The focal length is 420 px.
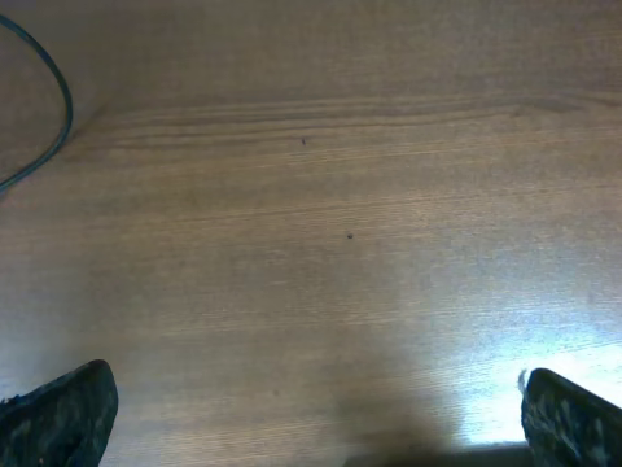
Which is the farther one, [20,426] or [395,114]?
[395,114]

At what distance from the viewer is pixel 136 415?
1.280 feet

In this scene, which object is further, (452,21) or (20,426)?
(452,21)

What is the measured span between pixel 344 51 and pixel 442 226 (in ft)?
0.62

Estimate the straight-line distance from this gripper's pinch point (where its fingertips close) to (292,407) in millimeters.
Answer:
317

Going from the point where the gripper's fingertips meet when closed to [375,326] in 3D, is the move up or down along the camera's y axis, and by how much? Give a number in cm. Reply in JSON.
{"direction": "down", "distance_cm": 5.1}

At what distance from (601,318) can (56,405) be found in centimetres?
44.0

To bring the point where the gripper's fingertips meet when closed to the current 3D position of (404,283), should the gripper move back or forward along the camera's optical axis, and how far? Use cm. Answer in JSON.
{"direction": "forward", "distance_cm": 29.2}

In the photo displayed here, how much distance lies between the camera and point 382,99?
395mm

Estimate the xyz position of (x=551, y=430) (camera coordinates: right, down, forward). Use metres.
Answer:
(0.048, 0.040, 0.083)

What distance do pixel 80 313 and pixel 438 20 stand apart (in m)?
0.44

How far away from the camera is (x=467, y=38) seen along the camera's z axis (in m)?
0.40

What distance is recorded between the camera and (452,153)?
1.280ft

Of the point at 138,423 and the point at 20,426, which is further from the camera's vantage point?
the point at 138,423

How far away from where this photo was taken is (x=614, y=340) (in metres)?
0.38

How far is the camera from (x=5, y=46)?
411 mm

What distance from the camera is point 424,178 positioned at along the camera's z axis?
390mm

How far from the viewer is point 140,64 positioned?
1.330 feet

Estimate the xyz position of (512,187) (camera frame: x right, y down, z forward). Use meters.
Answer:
(0.189, -0.043, 0.387)

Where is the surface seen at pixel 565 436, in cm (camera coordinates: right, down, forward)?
(4.9, 3.9, 7.8)

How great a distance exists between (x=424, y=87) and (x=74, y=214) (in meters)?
0.35

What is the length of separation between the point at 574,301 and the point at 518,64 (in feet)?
0.75

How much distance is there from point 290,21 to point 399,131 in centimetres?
14.9

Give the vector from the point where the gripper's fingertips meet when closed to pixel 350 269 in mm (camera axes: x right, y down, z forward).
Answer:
(34, -2, 294)

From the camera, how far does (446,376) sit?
0.38 metres
